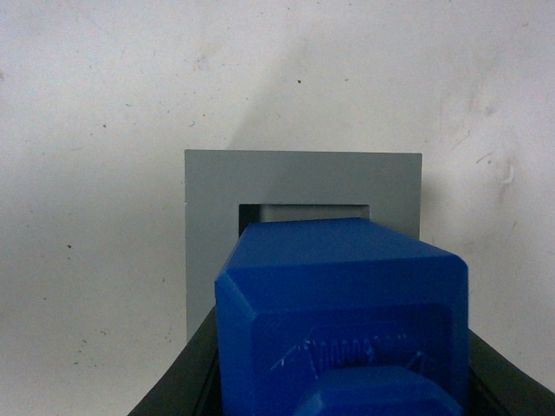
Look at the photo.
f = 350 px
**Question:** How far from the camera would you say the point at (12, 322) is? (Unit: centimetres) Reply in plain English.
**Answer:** About 20.6 cm.

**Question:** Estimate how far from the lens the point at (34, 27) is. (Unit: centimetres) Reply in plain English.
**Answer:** About 19.5 cm from the camera.

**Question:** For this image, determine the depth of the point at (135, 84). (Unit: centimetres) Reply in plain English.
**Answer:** Depth: 20.0 cm.

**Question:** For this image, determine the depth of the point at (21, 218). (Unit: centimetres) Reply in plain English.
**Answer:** It's roughly 20.2 cm from the lens.

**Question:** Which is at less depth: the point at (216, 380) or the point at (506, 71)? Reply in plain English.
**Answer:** The point at (216, 380), I think.

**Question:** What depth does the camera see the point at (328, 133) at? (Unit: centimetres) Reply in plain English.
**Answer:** About 20.8 cm from the camera.

